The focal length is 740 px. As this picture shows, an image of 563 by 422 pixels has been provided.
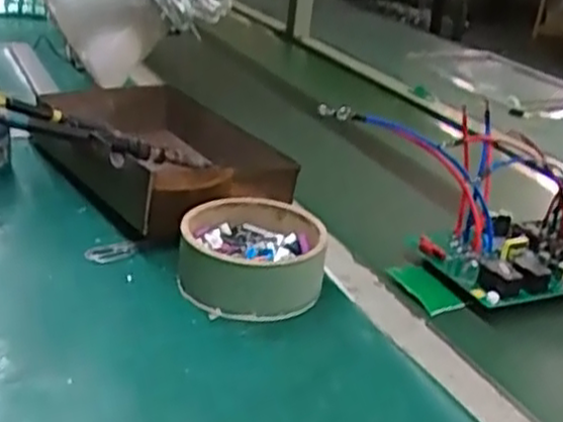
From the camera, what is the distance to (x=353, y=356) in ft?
1.827

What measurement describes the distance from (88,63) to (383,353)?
573 mm

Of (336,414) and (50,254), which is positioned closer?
(336,414)

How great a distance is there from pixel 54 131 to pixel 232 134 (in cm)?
18.4

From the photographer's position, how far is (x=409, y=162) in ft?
2.739

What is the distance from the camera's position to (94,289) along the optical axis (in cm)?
61.7

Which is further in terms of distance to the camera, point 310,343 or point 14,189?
point 14,189

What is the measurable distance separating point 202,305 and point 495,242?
0.314 m

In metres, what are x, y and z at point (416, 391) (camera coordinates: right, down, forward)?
(0.096, 0.128, 0.522)

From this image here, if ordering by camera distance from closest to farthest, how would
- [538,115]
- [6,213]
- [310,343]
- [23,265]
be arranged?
1. [310,343]
2. [23,265]
3. [6,213]
4. [538,115]

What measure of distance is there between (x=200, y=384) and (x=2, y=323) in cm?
15.8

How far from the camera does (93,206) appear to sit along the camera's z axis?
2.552ft

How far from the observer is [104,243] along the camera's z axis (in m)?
0.684

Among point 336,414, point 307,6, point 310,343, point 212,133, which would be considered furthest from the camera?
point 307,6

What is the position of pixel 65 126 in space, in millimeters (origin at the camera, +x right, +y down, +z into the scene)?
(-219, -86, 763)

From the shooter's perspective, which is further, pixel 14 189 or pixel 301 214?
pixel 14 189

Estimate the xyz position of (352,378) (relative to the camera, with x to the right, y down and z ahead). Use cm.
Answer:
(5.1, 12.0, 53.1)

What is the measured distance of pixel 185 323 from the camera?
58.1 centimetres

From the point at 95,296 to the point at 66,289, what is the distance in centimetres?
2.6

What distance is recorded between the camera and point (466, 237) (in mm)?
718

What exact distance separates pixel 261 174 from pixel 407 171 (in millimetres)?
202

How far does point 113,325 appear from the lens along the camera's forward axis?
0.576m

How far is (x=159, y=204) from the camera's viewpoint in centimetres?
69.6
